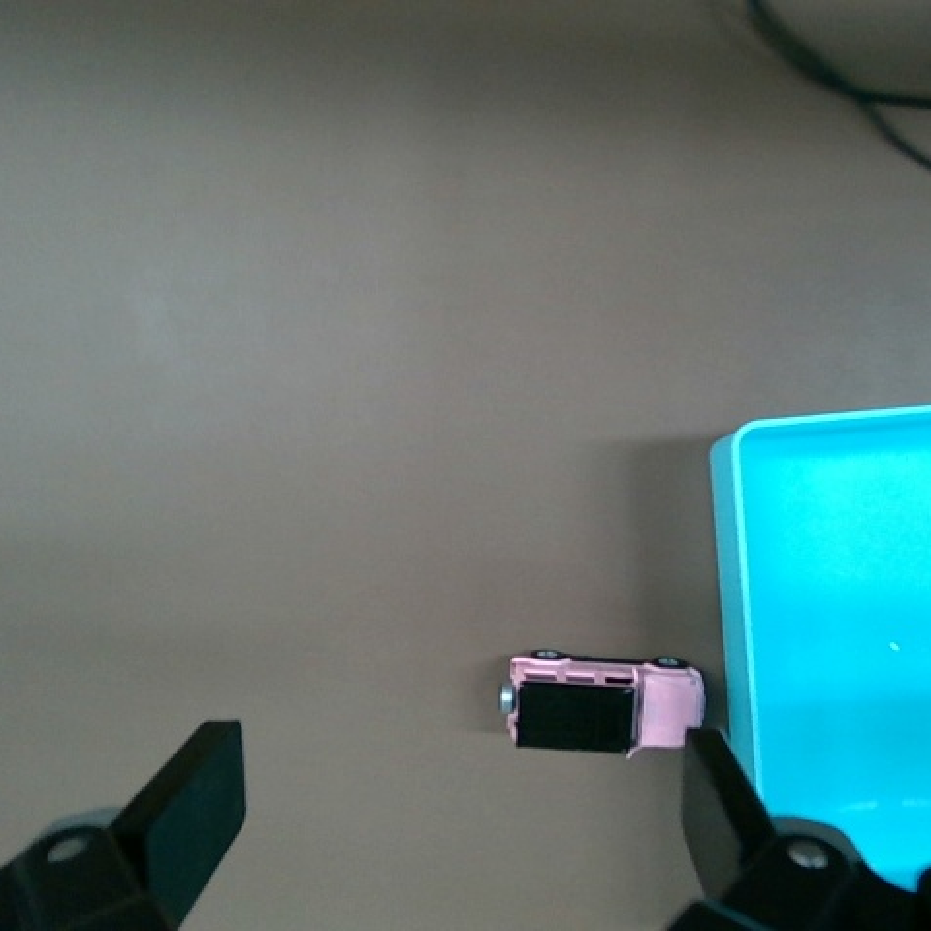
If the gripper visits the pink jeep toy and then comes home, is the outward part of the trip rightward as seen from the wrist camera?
yes

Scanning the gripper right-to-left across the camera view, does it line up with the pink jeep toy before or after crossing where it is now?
before

